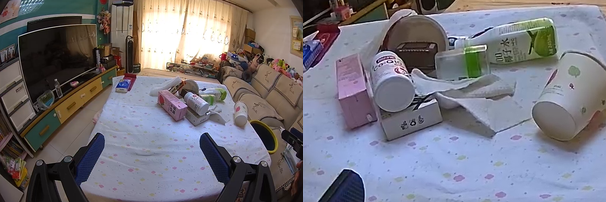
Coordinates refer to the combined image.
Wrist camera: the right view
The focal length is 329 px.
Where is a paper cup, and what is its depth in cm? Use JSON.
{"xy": [573, 96], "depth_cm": 32.5}
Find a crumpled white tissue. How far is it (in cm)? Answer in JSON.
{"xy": [483, 99], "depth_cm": 39.9}
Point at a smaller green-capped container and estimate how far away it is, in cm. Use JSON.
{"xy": [462, 62], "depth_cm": 42.9}
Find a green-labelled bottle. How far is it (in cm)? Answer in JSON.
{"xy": [520, 43], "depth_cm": 47.0}
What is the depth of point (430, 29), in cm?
47.6
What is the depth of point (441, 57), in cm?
43.2
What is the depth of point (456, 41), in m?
0.491
